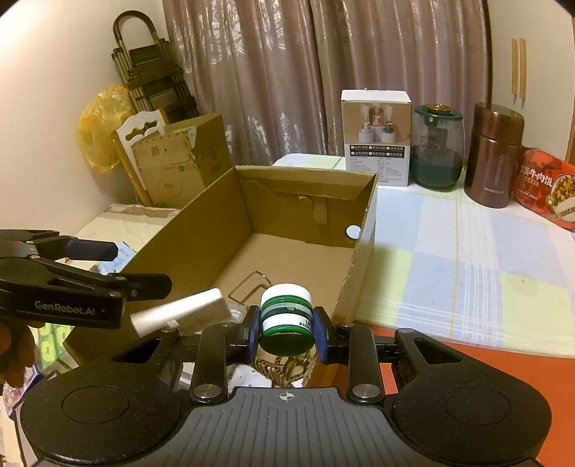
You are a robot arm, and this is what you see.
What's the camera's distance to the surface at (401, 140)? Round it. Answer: approximately 46 cm
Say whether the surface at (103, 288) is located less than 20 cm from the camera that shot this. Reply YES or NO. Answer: YES
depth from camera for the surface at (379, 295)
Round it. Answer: approximately 33 cm
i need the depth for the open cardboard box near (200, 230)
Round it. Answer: approximately 35 cm
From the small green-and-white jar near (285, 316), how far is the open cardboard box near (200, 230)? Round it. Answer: approximately 26 cm
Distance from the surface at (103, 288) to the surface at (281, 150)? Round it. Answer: approximately 167 cm
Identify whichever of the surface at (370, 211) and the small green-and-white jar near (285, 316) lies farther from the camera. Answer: the surface at (370, 211)
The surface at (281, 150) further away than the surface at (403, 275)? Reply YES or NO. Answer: YES
